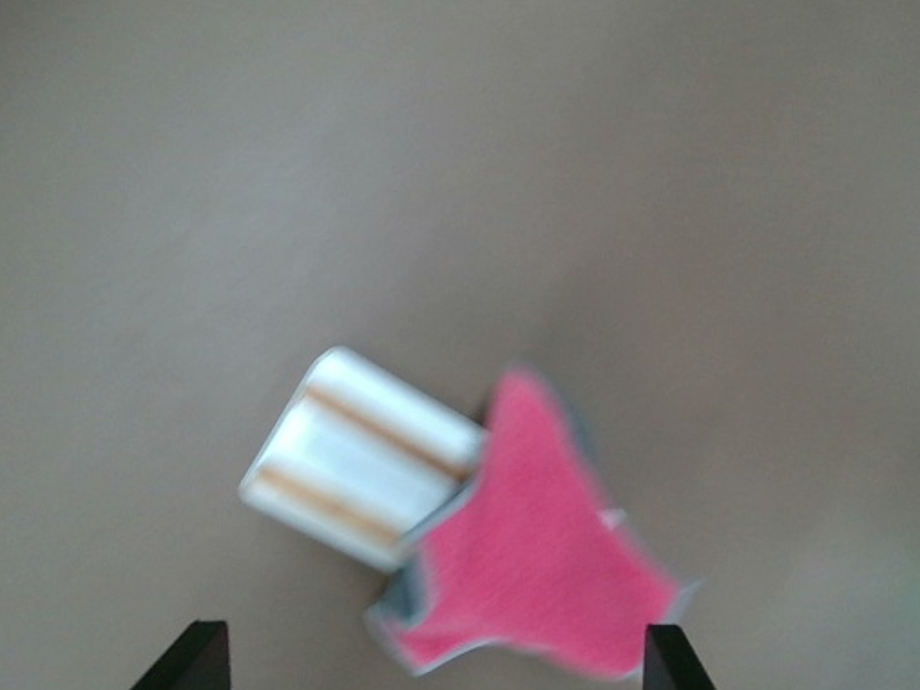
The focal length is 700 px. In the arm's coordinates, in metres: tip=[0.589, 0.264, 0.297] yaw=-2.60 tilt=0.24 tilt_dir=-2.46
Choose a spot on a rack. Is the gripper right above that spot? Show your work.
Rack: at (361, 453)
Going straight down, the gripper lands at: (363, 445)
Offset right in the image ≈ -0.002 m
Offset up in the image ≈ -0.005 m
Image right, in the arm's axes = (cos(yaw), sin(yaw)) = (cos(-2.60), sin(-2.60)) = (-0.857, -0.516)
Image up, in the arm's axes = (-sin(yaw), cos(yaw)) = (0.516, -0.857)
Move = offset right * image right + offset up * image up = -0.002 * (-0.857, -0.516) + (-0.005) * (0.516, -0.857) = (-0.001, 0.005) m
Target = tip + move = (0.589, 0.264) + (-0.001, 0.005) = (0.588, 0.269) m
Distance to move = sqrt((-0.001)^2 + 0.005^2) = 0.005 m
Lined up (within 0.02 m)? 0.005 < 0.02, so yes
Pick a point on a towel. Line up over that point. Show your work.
Towel: at (531, 555)
Going straight down, the gripper lands at: (363, 445)
Offset right in the image ≈ 0.086 m
Offset up in the image ≈ -0.054 m
Image right, in the arm's axes = (cos(yaw), sin(yaw)) = (cos(-2.60), sin(-2.60)) = (-0.857, -0.516)
Image up, in the arm's axes = (-sin(yaw), cos(yaw)) = (0.516, -0.857)
Move = offset right * image right + offset up * image up = 0.086 * (-0.857, -0.516) + (-0.054) * (0.516, -0.857) = (-0.102, 0.002) m
Target = tip + move = (0.589, 0.264) + (-0.102, 0.002) = (0.487, 0.266) m
Distance to move = sqrt((-0.102)^2 + 0.002^2) = 0.102 m
Already lined up (within 0.02 m)? 0.102 >= 0.02, so no
